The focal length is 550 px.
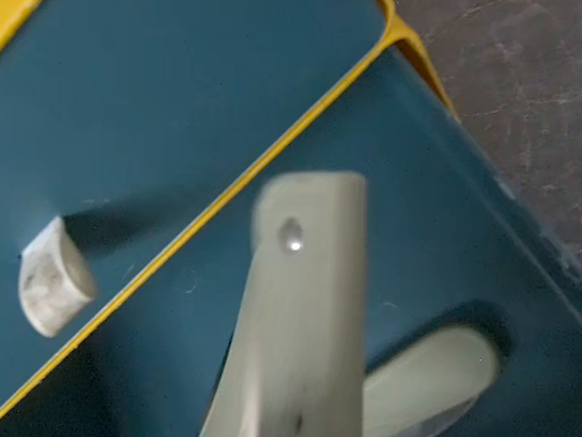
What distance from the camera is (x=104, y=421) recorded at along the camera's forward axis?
0.233 meters

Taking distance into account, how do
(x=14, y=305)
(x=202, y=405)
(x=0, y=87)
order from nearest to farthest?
(x=0, y=87) → (x=14, y=305) → (x=202, y=405)

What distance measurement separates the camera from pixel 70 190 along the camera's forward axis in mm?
125

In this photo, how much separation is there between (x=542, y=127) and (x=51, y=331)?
232 millimetres

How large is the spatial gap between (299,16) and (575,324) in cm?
12.2

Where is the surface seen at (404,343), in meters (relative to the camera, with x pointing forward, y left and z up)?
(0.193, -0.039, -0.040)

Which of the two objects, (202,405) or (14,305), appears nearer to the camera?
(14,305)

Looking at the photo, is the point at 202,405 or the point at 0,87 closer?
the point at 0,87

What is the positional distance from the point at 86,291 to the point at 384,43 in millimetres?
92

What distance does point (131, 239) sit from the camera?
14.8 centimetres

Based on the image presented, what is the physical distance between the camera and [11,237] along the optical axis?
4.97 inches

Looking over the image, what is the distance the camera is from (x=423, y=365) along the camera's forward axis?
186mm

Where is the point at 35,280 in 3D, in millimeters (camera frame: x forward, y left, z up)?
(123, 57, -13)

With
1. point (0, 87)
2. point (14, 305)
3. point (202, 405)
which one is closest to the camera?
point (0, 87)

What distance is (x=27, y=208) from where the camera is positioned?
123mm

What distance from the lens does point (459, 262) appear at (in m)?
0.187

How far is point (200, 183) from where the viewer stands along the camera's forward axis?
0.145m

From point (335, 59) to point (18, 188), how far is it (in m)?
0.077

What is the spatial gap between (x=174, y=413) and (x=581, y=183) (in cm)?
20.2

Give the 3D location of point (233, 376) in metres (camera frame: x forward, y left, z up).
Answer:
(0.214, 0.022, -0.056)

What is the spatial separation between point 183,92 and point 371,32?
49 millimetres

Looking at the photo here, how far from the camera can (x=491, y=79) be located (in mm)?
281
